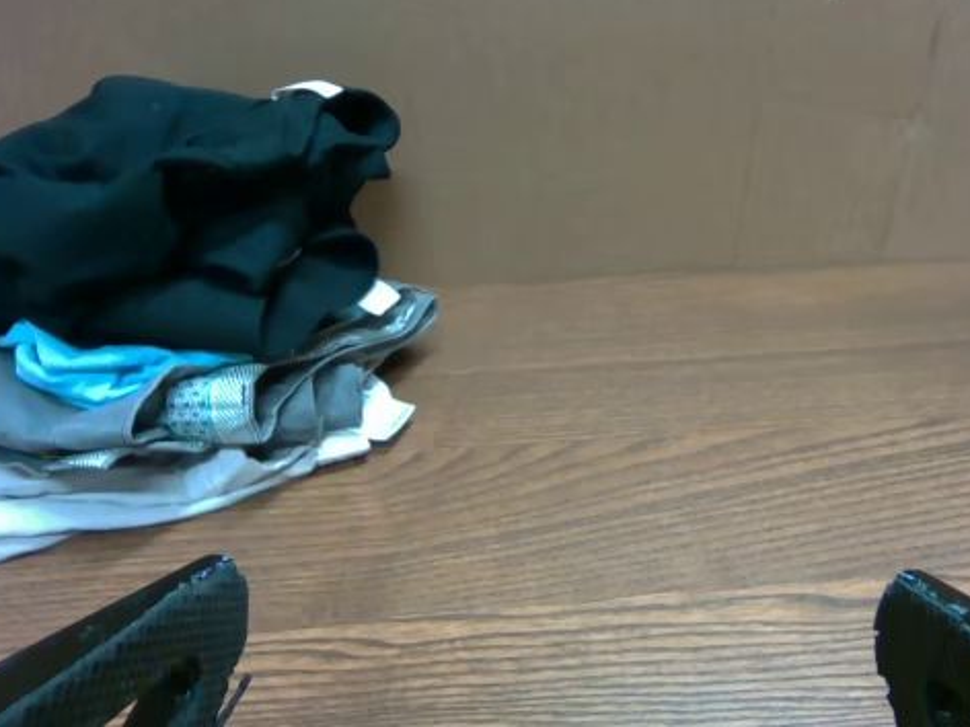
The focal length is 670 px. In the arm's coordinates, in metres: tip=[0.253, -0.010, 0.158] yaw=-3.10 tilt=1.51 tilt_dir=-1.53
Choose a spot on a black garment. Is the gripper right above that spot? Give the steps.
Black garment: at (146, 214)
Going straight down, the gripper lands: below the picture
Offset right in the picture ≈ -0.195 m
Offset up in the picture ≈ 0.230 m
Picture right, in the arm's axes = (cos(yaw), sin(yaw)) = (cos(-3.10), sin(-3.10)) = (-0.999, -0.042)
Picture up, in the arm's axes = (-sin(yaw), cos(yaw)) = (0.042, -0.999)
Move = offset right · picture right + offset up · picture up = -0.195 · (-0.999, -0.042) + 0.230 · (0.042, -0.999) = (0.204, -0.222) m
Goal = tip + move = (0.253, -0.010) + (0.204, -0.222) = (0.457, -0.232) m
Length of the move = √(0.204² + (-0.222)²) = 0.301 m
Lined up (within 0.02 m)? 0.301 ≥ 0.02, so no
